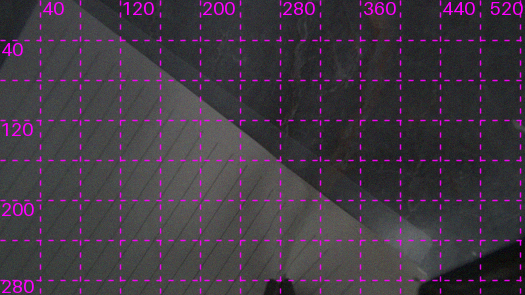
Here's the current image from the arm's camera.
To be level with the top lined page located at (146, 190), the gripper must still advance two centimetres.
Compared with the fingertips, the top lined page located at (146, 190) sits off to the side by six centimetres to the left.
